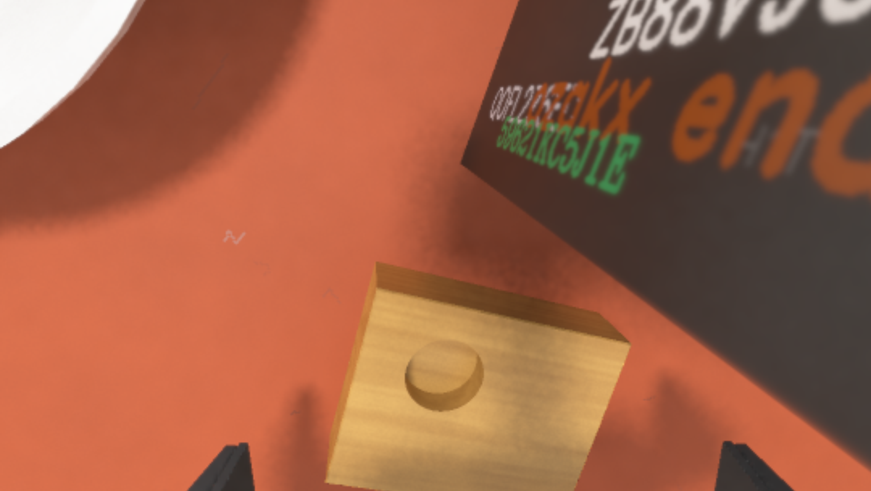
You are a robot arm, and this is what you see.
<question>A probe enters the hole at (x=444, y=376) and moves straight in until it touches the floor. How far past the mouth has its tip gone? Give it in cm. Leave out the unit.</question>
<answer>1</answer>
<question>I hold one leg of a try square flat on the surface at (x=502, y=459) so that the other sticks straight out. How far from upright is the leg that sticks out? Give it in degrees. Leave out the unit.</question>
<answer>0</answer>
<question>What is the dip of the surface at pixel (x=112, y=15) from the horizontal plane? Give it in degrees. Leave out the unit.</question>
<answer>0</answer>
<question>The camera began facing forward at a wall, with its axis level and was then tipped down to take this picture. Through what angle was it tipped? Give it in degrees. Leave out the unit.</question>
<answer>73</answer>
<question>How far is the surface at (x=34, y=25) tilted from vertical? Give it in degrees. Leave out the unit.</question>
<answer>40</answer>
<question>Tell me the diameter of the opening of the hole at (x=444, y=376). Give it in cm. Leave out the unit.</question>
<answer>2</answer>
